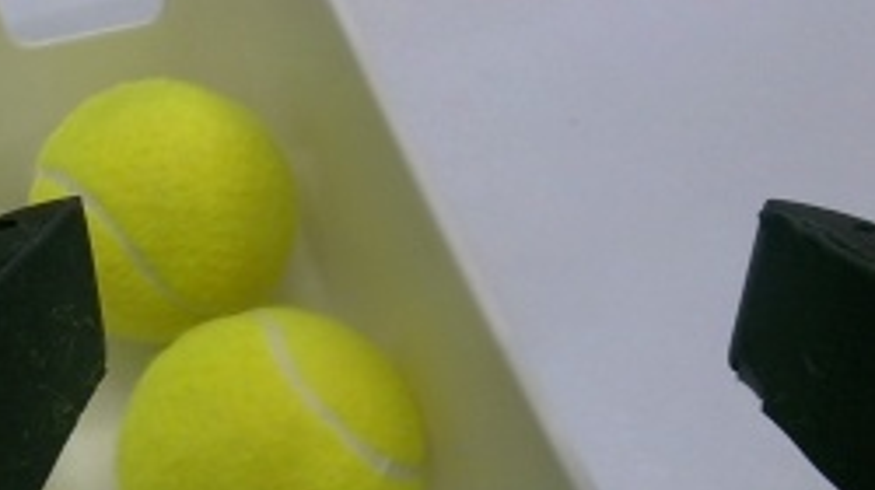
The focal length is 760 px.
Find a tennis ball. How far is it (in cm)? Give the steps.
Pixel: (271, 439)
Opposite edges: (117, 463), (421, 463)
Apparent size = 421 - 117 = 304 px
Actual size ≈ 6.4 cm
Distance from the camera = focal length * actual size / apparent size = 760 * 6.4 / 304 = 16.0 cm
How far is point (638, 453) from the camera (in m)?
0.22
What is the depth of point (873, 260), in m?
0.08
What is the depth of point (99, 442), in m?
0.20
